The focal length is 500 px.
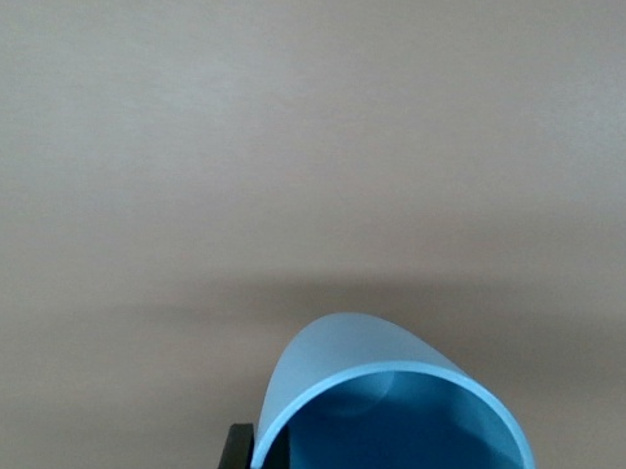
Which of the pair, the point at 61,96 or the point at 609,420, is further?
the point at 609,420

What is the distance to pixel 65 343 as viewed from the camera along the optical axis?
319mm

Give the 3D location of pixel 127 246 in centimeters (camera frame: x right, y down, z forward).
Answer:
(-11.9, 0.8, 31.6)

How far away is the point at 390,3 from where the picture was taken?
313 mm

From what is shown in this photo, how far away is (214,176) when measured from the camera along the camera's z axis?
1.035 ft

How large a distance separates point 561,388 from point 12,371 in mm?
378

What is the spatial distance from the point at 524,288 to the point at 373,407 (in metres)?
0.167

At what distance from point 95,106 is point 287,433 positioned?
240mm

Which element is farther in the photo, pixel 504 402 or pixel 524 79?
pixel 504 402

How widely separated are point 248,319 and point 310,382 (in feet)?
0.678

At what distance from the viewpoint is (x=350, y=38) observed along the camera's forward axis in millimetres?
313

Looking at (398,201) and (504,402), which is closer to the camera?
(398,201)

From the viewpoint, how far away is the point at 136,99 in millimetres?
305

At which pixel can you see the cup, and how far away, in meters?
(415, 460), 0.189 meters

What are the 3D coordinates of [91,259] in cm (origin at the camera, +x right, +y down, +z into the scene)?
(-14.2, 1.6, 31.4)

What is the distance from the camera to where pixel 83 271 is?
315 millimetres

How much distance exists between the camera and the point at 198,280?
1.060 feet

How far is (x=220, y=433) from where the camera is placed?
33.9 cm
